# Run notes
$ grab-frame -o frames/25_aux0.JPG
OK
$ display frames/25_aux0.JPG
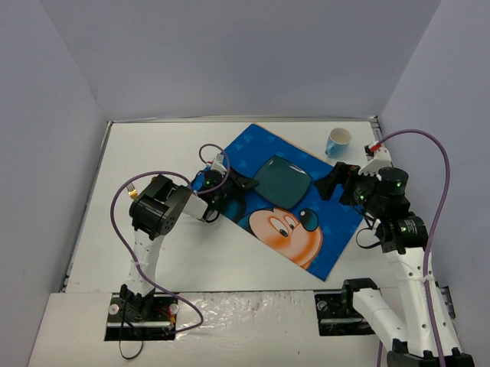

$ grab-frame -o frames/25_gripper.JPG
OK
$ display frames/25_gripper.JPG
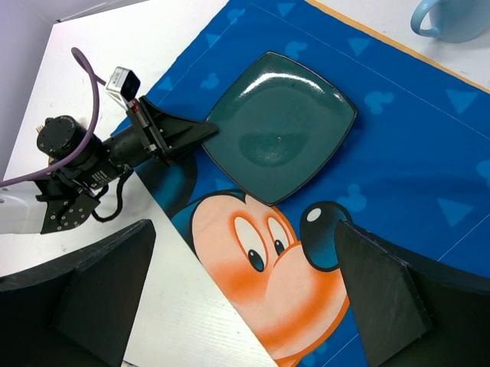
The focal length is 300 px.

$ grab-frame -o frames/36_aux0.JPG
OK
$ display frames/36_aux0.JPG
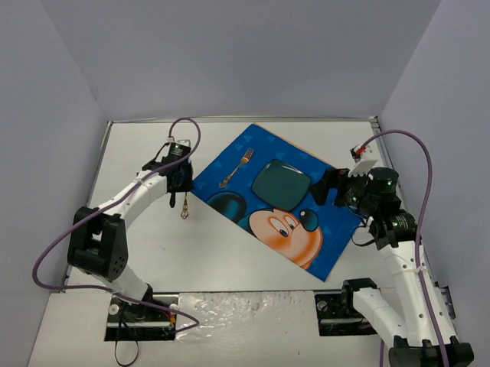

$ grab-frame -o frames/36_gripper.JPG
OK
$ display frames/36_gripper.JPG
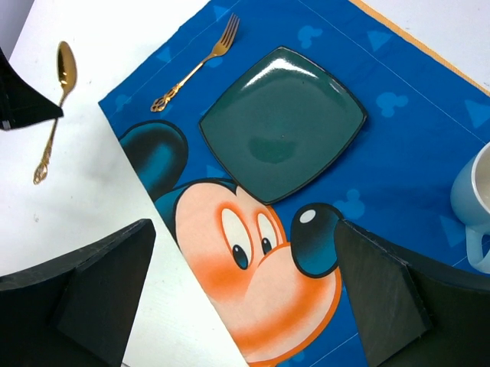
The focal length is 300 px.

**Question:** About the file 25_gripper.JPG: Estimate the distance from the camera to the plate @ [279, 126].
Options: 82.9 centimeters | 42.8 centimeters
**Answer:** 42.8 centimeters

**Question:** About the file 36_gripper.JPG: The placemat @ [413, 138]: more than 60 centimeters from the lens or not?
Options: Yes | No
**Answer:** No

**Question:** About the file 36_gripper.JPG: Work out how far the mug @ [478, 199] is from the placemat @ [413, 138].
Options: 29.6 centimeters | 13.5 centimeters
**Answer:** 13.5 centimeters

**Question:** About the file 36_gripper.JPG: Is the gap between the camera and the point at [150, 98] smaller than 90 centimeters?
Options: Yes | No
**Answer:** Yes

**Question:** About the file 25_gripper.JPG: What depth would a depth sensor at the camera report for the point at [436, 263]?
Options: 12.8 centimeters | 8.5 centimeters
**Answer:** 8.5 centimeters

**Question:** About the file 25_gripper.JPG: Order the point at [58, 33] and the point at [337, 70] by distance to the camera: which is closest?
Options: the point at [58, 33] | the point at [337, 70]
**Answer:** the point at [337, 70]

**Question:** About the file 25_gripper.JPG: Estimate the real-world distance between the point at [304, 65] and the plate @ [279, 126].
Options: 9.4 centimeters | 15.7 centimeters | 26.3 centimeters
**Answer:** 9.4 centimeters

